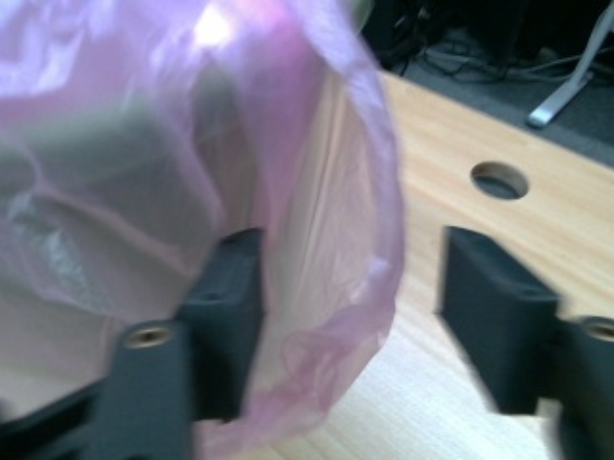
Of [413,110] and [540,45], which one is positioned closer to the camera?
[413,110]

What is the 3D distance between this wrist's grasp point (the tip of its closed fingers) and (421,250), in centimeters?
20.5

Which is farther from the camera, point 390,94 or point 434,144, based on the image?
point 390,94

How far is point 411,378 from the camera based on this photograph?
24.1 centimetres

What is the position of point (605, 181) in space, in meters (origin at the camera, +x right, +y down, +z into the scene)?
(0.262, -0.043, 0.356)

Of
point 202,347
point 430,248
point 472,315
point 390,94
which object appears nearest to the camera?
point 202,347

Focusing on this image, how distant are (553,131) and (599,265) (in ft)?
4.678

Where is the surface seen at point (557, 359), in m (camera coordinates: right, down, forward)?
(0.044, 0.023, 0.071)

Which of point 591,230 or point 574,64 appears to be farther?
point 574,64

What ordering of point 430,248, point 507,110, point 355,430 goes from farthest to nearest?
point 507,110, point 430,248, point 355,430

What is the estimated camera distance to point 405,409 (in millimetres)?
230

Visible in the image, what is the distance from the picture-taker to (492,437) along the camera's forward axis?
22.0 centimetres

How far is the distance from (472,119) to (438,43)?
1711 mm

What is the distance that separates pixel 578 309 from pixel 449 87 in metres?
1.593

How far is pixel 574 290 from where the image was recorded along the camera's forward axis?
282 mm

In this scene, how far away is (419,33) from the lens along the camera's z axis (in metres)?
1.753

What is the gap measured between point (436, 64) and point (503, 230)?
1688 millimetres

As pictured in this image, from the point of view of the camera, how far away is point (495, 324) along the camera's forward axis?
7.7cm

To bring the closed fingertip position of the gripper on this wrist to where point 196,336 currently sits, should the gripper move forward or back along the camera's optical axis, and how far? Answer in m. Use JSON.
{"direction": "back", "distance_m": 0.048}

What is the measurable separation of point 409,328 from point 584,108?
175.0 cm

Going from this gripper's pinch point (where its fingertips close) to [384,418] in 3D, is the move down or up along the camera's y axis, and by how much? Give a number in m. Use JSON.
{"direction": "down", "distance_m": 0.097}

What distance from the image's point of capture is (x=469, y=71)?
175.3cm

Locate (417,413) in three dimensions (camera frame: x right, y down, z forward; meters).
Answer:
(0.061, 0.102, 0.229)

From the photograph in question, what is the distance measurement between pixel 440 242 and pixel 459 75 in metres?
1.665

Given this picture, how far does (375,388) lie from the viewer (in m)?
0.238

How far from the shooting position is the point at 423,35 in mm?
1781

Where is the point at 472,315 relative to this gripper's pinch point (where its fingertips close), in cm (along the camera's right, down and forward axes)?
(2.3, 1.1, -2.6)
